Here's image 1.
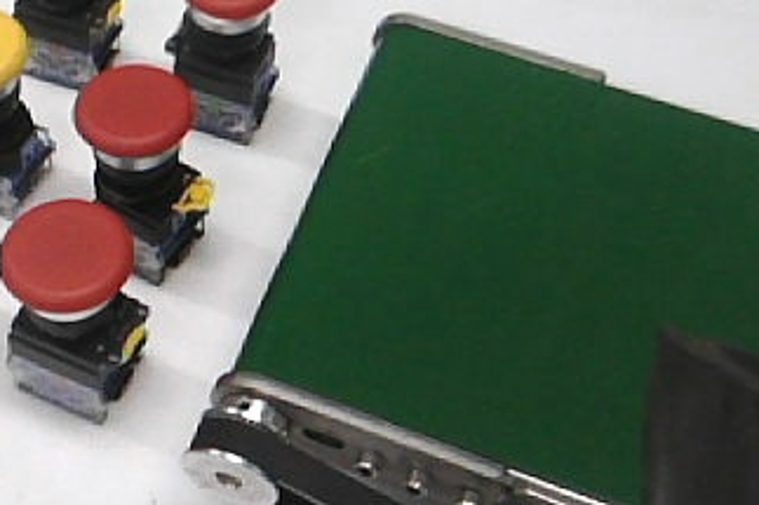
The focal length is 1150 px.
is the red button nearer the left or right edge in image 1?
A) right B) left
B
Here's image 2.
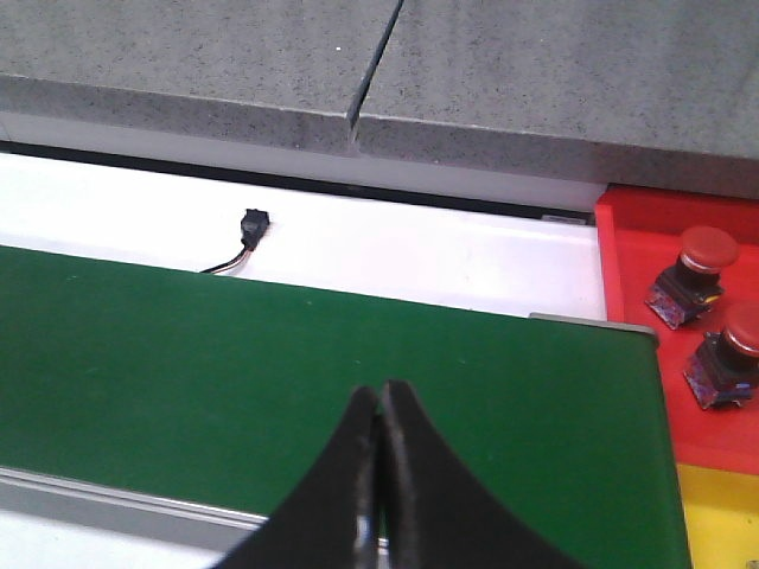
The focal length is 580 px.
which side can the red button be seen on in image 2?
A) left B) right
B
